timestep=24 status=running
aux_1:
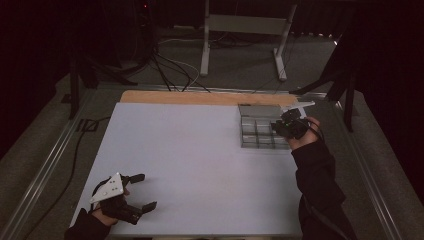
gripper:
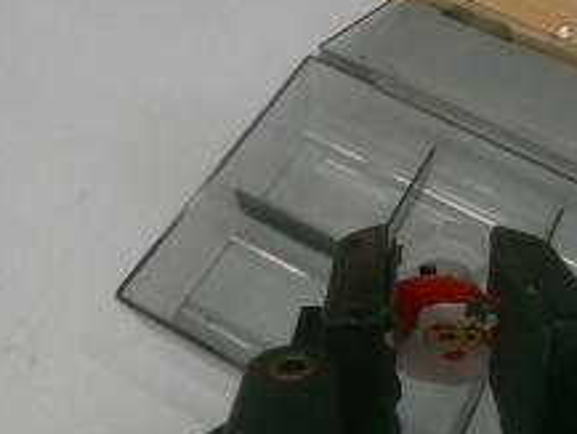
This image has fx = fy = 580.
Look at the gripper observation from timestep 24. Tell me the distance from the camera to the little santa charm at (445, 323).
Around 8.3 centimeters.
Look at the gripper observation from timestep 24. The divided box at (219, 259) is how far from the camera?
That's 24.9 centimeters.
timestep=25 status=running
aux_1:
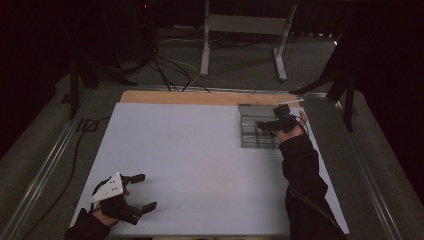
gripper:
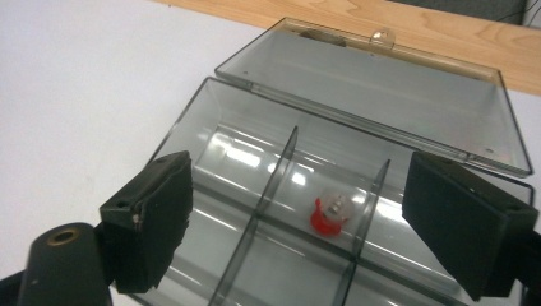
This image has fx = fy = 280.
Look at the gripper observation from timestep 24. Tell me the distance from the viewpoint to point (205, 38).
31.3 centimeters or so.
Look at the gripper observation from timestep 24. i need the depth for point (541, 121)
Estimated at 27.7 centimeters.
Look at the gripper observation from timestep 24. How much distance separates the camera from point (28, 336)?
The camera is 24.1 centimeters from point (28, 336).
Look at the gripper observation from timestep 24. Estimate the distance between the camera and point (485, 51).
I'd say 30.0 centimeters.
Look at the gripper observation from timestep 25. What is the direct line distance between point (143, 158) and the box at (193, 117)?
Roughly 5.8 centimeters.
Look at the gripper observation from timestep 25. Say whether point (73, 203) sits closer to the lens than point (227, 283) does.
No
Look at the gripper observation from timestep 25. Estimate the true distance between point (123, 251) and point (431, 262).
Estimated: 16.0 centimeters.
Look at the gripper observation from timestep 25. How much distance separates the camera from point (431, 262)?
15.6 centimeters from the camera.
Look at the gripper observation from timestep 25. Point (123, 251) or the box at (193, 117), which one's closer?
Should be point (123, 251).
